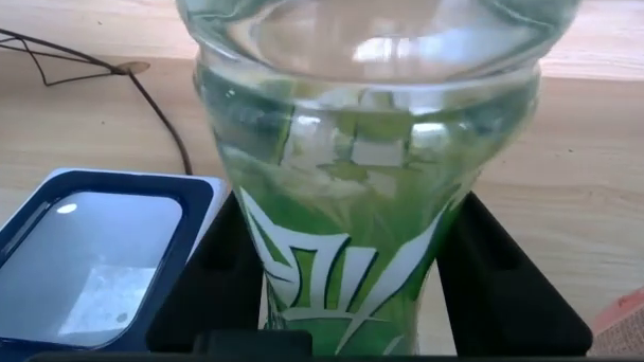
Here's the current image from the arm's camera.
Of the spot at pixel (67, 229) and the spot at pixel (34, 124), nearest the camera position is the spot at pixel (67, 229).
The depth at the spot at pixel (629, 239) is 23 centimeters.
Relative to the camera, the spot at pixel (620, 121) sits at a depth of 34 centimeters.
The depth at the spot at pixel (96, 293) is 13 centimeters.
Of the spot at pixel (596, 301) and the spot at pixel (125, 189), the camera is farther from the spot at pixel (596, 301).
